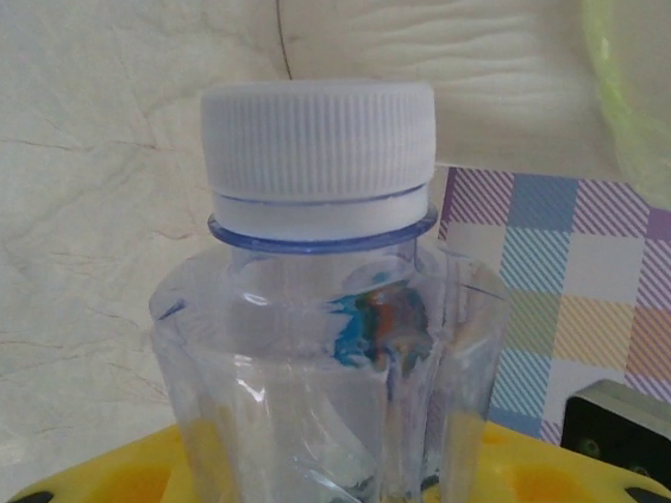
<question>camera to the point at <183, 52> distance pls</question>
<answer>Approx. 0.258 m.</answer>
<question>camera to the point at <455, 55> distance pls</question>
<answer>Approx. 0.262 m.</answer>
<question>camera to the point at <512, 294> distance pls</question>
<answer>Approx. 0.679 m.</answer>
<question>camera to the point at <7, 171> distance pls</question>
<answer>Approx. 0.191 m.</answer>
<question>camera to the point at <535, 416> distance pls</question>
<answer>Approx. 0.643 m.</answer>
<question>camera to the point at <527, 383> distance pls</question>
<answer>Approx. 0.653 m.</answer>
